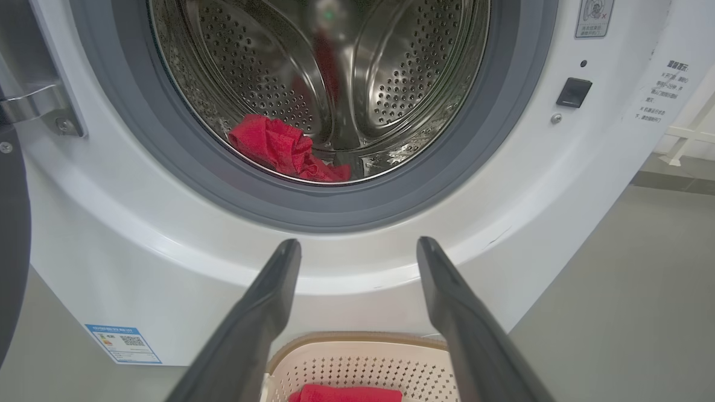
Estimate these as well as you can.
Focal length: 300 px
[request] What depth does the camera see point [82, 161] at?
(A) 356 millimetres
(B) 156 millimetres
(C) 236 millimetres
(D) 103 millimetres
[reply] (C) 236 millimetres
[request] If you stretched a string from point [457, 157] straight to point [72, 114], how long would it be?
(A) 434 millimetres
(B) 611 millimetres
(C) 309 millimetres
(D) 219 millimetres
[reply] (C) 309 millimetres
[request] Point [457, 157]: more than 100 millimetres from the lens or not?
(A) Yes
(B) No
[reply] (A) Yes
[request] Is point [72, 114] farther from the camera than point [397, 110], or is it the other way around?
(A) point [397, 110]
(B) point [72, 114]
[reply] (A) point [397, 110]
